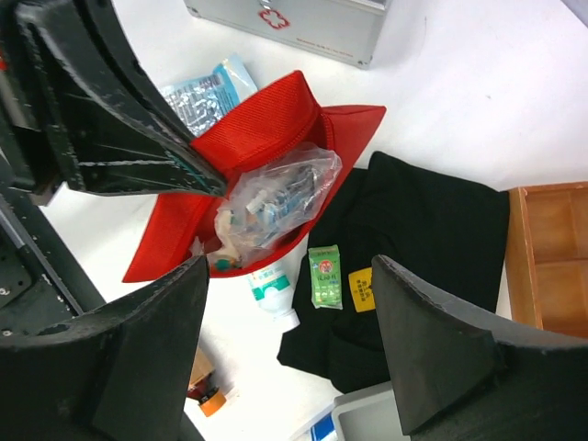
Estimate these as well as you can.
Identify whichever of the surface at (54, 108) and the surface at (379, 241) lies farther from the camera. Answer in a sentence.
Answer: The surface at (379, 241) is further.
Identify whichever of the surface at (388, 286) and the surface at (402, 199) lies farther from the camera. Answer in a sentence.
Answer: The surface at (402, 199) is further.
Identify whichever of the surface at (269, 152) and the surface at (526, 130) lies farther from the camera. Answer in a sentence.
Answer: The surface at (526, 130) is further.
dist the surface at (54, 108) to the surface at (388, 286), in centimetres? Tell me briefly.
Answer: Somewhere around 16.0 cm.
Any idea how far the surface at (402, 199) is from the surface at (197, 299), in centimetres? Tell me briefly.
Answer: Approximately 33.2 cm.
